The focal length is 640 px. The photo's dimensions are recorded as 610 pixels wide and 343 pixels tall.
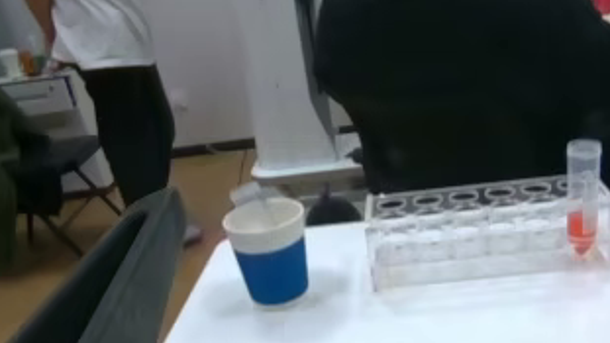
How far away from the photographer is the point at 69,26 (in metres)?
2.262

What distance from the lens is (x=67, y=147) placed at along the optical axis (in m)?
2.670

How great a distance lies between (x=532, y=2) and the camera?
1.002 m

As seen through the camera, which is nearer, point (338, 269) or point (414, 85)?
point (338, 269)

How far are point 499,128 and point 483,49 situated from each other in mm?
142

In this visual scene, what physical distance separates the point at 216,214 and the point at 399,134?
178.3 centimetres

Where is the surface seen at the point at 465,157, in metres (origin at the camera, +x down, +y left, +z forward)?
(-0.025, -0.296, 1.144)

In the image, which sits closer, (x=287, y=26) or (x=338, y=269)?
(x=338, y=269)

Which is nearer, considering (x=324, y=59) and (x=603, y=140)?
(x=603, y=140)

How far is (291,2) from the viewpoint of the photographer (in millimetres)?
2174

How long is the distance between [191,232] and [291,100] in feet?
2.602

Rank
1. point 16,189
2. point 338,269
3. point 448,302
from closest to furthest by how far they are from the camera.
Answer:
1. point 448,302
2. point 338,269
3. point 16,189

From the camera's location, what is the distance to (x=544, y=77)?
103.3 centimetres

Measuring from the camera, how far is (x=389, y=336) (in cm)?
54.4

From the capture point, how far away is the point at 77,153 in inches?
100.68

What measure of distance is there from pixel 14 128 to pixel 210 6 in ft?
4.295

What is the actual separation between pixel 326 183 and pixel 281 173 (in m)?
0.166

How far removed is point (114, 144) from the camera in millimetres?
2416

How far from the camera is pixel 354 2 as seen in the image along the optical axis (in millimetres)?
1156

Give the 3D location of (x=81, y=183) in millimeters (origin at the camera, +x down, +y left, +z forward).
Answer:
(69, 1109, 3351)

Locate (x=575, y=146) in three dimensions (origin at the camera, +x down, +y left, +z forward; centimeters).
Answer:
(-2.4, -25.1, 56.6)

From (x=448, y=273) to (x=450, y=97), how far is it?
532 millimetres

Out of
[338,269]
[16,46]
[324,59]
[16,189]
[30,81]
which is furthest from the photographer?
[16,46]
